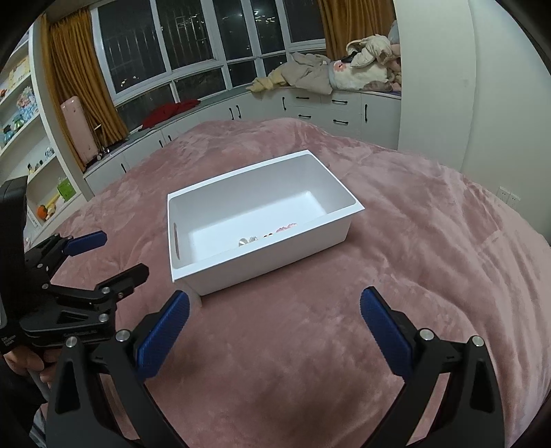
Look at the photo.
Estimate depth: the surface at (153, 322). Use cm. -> 7.6 centimetres
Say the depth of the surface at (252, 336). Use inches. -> 10.6 inches
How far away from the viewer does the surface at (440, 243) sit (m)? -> 0.288 metres
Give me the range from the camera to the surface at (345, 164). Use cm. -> 52.1 centimetres
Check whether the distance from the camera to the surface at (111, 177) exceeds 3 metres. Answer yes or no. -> No
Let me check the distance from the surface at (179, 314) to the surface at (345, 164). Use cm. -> 53.1 centimetres
